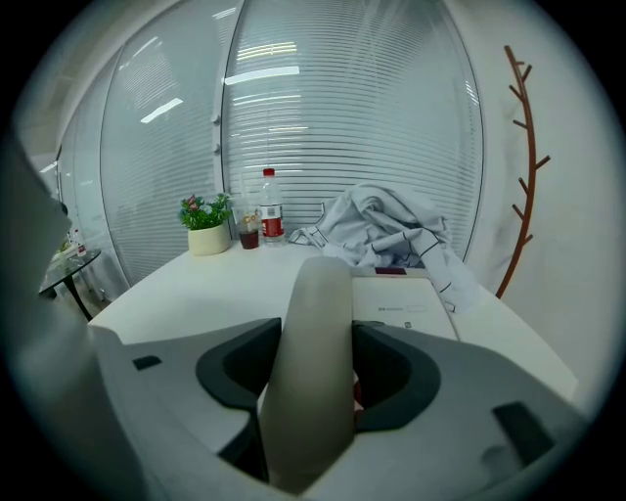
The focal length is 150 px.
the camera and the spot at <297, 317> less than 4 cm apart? no
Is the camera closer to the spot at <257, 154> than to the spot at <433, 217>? no
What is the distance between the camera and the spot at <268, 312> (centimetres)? 20.0
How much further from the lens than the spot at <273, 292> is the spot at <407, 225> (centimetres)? 7.5
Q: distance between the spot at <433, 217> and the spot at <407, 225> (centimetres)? 8.2
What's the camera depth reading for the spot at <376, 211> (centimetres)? 31.5
